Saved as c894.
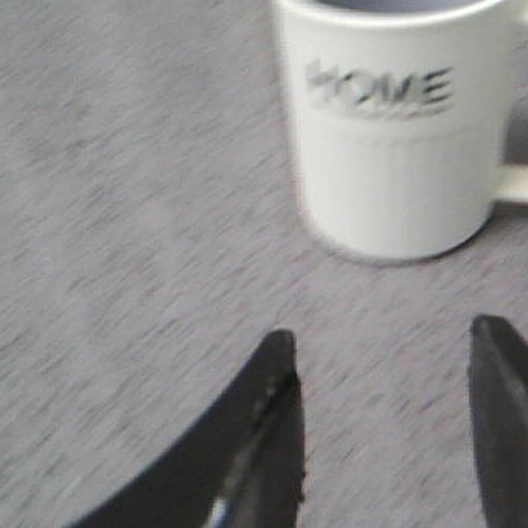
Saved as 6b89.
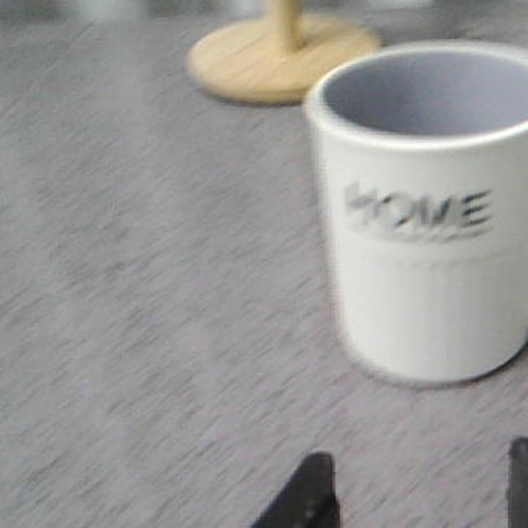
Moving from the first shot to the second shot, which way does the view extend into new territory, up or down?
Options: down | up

up

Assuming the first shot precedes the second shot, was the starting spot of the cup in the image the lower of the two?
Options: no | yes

no

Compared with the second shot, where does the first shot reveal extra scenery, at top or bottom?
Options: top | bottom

bottom

